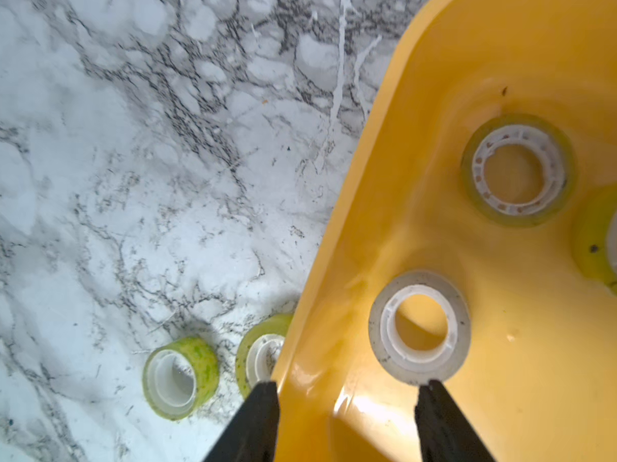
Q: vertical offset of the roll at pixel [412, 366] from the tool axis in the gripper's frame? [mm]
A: Go 39mm down.
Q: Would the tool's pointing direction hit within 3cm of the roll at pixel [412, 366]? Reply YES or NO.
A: NO
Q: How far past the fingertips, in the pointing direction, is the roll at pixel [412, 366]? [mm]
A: I'd say 47mm.
